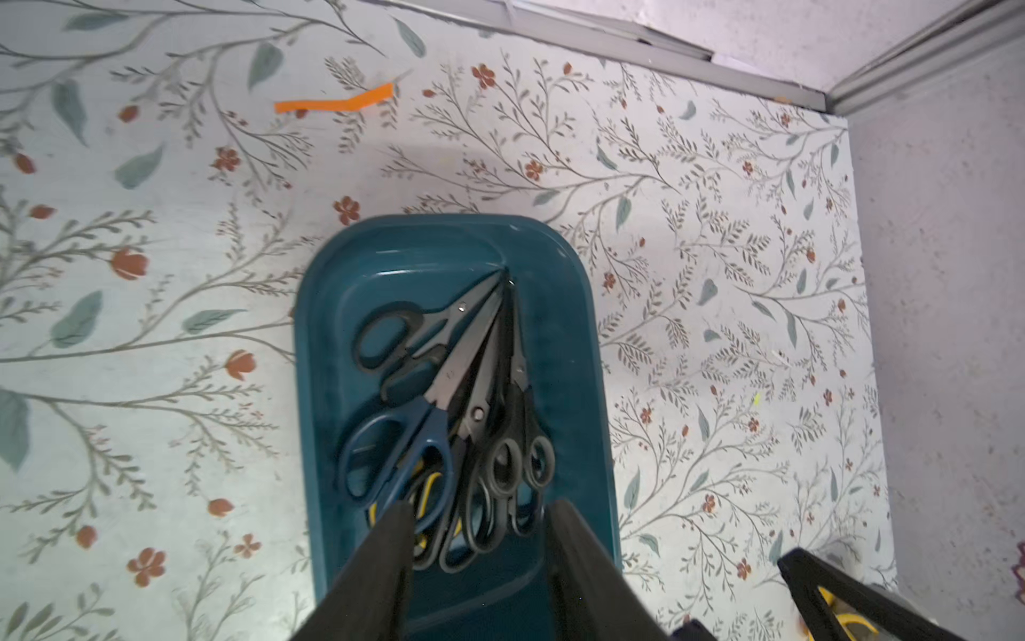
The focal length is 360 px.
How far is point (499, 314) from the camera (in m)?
0.25
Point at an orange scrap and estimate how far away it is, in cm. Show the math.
Position in the image: (332, 103)
Edge pixels: (281, 113), (395, 93)
Size in the image = √((395 - 281)² + (113 - 93)²) = 116 px
Actual size ≈ 6.8 cm
Distance = focal length · actual size / size in the image = 360 · 6.8 / 116 = 21.1 cm
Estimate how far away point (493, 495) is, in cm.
23.0
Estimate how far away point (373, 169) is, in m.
0.22
